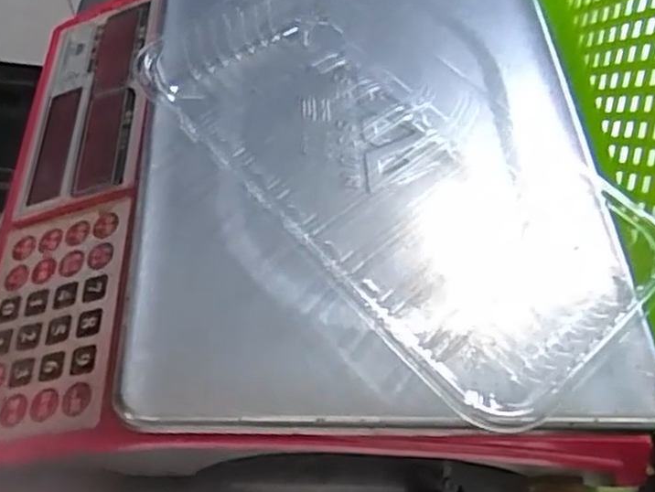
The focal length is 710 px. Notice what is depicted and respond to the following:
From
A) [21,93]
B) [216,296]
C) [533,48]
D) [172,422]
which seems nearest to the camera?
[172,422]

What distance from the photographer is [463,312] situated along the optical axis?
298mm

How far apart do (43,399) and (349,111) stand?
0.638 feet

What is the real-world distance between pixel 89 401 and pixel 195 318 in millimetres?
60

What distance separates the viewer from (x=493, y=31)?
38.0 centimetres

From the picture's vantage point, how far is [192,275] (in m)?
0.291

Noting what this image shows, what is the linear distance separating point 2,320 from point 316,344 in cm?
16.3

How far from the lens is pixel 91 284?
0.324m

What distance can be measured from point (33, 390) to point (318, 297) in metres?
0.134

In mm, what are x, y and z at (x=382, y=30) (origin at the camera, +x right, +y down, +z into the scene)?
(29, -114, 374)

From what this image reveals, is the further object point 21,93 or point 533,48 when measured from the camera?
point 21,93

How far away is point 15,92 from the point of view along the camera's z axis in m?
1.062

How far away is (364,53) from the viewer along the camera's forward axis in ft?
1.197

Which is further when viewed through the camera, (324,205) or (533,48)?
(533,48)

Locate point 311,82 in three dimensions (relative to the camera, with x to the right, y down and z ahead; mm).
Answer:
(-8, -82, 355)

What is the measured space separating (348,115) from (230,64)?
65 mm

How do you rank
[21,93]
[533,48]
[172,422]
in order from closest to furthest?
[172,422], [533,48], [21,93]

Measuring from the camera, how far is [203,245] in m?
0.299

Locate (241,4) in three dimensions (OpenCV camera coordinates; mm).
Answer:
(-44, -125, 360)

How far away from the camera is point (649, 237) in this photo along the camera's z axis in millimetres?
291

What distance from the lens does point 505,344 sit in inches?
11.52

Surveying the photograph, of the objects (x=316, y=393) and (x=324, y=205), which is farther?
(x=324, y=205)
